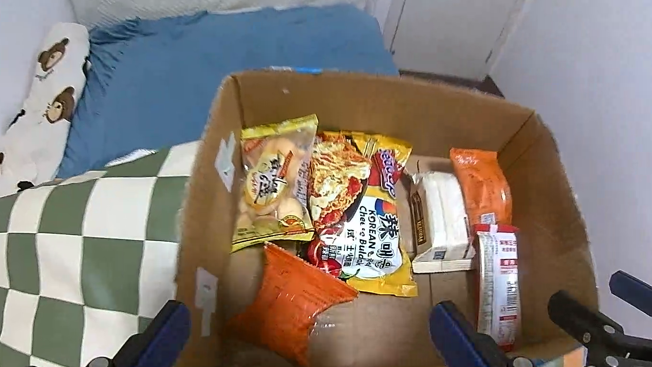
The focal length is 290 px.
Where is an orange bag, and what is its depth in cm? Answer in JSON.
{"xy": [293, 313], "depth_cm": 21.1}
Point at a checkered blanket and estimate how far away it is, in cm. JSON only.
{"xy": [68, 227], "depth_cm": 23.9}
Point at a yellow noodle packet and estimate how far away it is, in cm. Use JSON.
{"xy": [374, 227], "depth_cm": 25.1}
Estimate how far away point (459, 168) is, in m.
0.280
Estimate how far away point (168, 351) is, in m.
0.082
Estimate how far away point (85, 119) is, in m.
0.767
